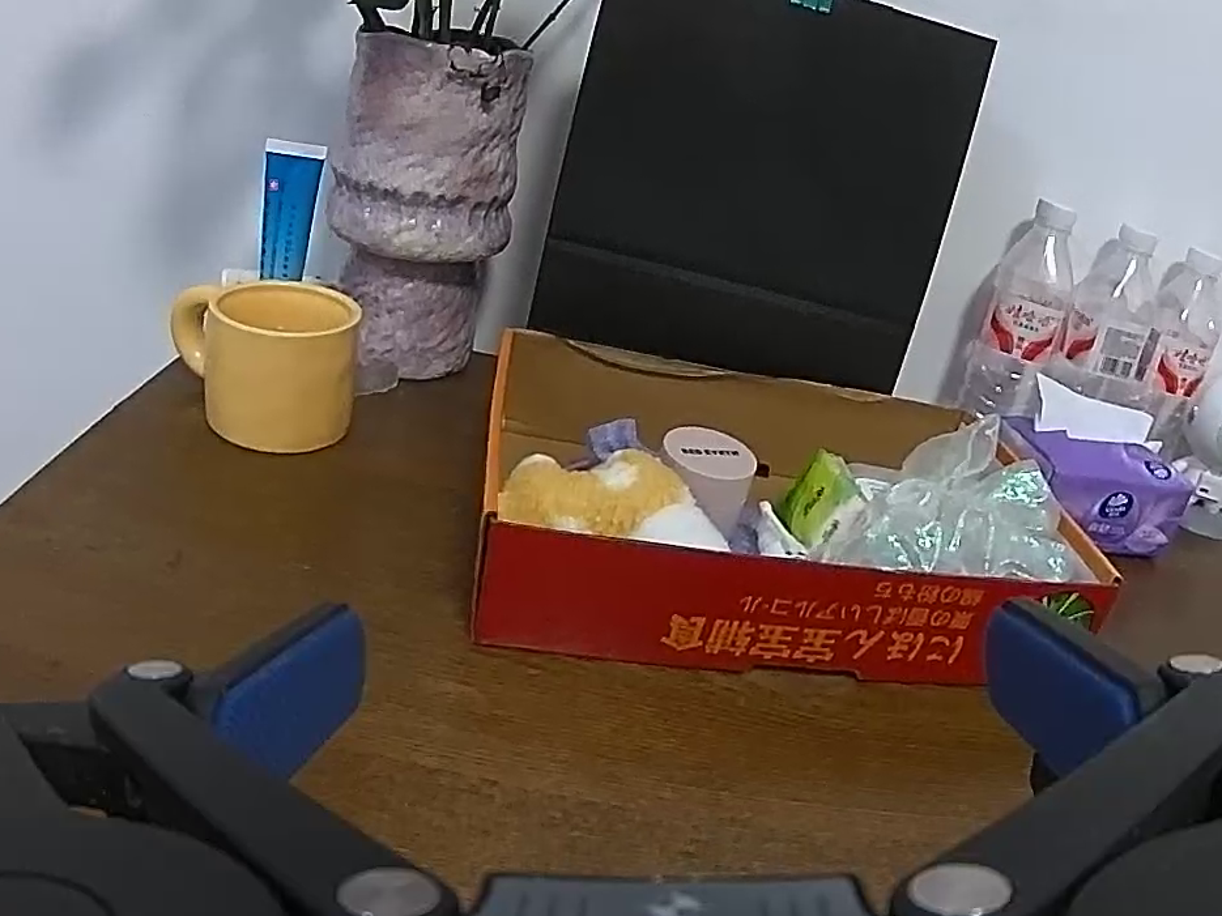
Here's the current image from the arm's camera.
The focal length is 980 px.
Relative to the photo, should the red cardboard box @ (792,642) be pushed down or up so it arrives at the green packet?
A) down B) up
B
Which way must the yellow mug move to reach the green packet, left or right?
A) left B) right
B
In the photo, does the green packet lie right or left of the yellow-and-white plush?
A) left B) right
B
